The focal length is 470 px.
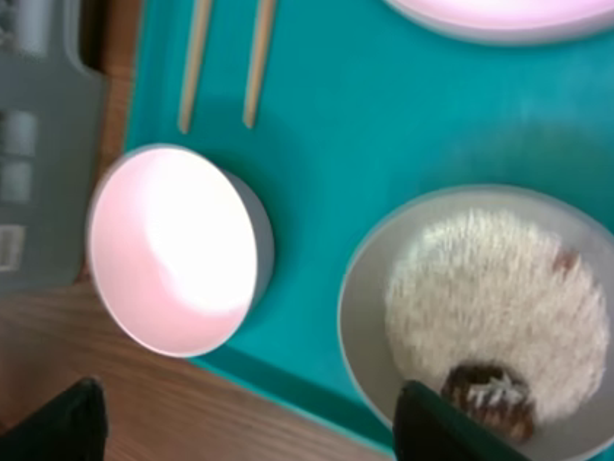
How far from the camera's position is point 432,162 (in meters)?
0.251

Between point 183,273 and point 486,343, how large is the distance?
186 mm

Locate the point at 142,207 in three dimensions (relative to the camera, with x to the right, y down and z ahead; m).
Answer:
(-0.109, -0.015, 0.301)

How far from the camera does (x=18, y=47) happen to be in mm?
265

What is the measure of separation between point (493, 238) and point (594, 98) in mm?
74

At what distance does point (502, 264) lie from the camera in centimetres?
23.9

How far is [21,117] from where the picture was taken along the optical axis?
279 millimetres

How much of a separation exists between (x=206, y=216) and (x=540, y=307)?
190 mm

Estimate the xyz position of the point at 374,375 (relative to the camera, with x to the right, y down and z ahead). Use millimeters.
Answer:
(32, 71, 236)

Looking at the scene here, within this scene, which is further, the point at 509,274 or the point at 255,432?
the point at 255,432

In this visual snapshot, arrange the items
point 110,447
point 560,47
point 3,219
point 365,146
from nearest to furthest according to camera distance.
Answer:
point 560,47
point 365,146
point 3,219
point 110,447

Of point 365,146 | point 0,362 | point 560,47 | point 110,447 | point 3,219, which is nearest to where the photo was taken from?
point 560,47

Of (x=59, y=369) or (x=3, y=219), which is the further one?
(x=59, y=369)

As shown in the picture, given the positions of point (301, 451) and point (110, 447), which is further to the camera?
point (110, 447)

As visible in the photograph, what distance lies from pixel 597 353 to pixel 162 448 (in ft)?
0.936

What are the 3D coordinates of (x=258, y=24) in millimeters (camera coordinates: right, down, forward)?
(-29, -121, 275)

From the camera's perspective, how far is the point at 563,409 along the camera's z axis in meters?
0.215

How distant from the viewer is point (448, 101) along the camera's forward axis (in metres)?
0.246

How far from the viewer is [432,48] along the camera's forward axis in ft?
0.806

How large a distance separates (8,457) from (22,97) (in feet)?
0.925

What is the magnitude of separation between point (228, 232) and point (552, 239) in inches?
6.84

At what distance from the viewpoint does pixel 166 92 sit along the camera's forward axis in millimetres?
307

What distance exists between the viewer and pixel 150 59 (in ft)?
0.980
